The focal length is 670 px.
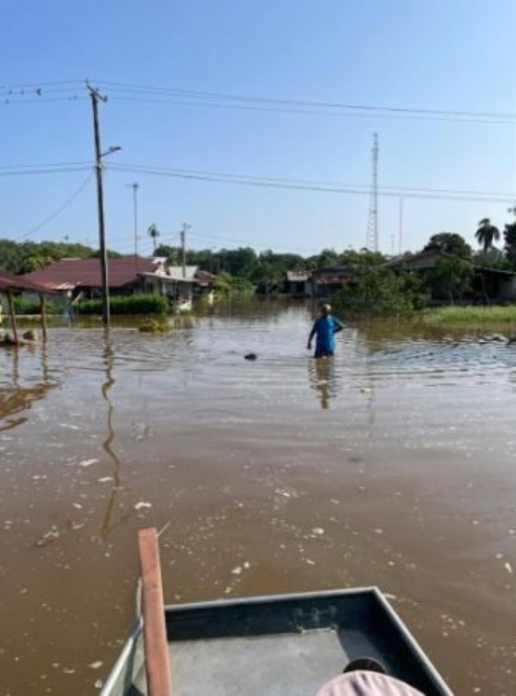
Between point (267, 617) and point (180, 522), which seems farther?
point (180, 522)

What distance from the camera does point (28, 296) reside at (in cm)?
5212

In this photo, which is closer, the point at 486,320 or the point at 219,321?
the point at 486,320

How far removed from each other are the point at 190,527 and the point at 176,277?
2397 inches

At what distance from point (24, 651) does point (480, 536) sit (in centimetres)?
378

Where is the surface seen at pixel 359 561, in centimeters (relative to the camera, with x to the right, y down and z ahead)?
(81, 170, 534)

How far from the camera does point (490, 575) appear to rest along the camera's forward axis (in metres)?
5.10

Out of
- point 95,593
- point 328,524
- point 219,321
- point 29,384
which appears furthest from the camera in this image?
point 219,321

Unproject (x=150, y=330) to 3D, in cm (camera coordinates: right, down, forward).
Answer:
(-495, -82, 3080)

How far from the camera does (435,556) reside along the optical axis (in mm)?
5402

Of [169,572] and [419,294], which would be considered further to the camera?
[419,294]

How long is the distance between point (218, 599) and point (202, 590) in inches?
8.4

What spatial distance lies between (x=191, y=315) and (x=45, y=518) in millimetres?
41140

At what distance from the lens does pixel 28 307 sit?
48500 millimetres

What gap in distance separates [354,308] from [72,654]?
113 feet

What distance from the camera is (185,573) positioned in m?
5.16

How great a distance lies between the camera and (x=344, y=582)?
196 inches

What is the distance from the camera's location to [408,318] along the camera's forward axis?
3616 centimetres

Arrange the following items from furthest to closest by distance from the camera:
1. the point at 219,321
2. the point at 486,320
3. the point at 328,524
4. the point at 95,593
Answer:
the point at 219,321
the point at 486,320
the point at 328,524
the point at 95,593

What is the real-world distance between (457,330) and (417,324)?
3.89 metres

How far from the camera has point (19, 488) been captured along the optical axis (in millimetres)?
7109

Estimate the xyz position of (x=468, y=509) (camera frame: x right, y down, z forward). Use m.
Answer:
(2.03, 1.55, 6.40)

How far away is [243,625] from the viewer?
12.5 feet
